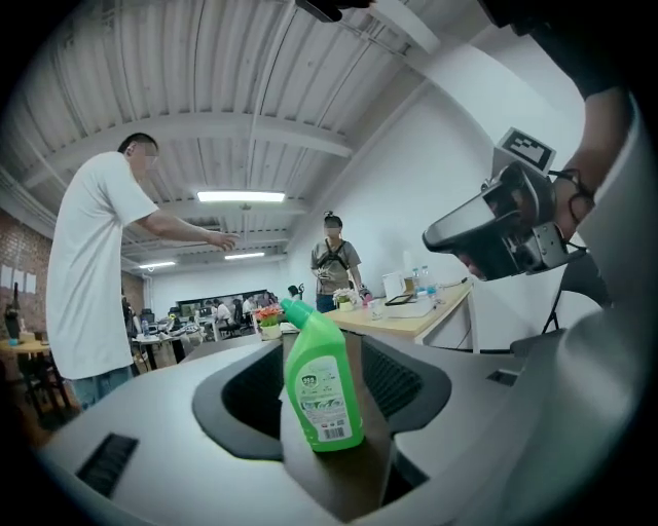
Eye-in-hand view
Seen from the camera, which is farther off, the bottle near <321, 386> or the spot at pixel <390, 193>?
spot at pixel <390, 193>
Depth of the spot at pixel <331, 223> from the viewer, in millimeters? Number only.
1601
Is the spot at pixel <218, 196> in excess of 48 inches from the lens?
Yes.
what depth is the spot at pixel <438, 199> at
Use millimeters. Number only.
1236
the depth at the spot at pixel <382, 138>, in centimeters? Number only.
163.7
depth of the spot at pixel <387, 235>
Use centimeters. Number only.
185.4
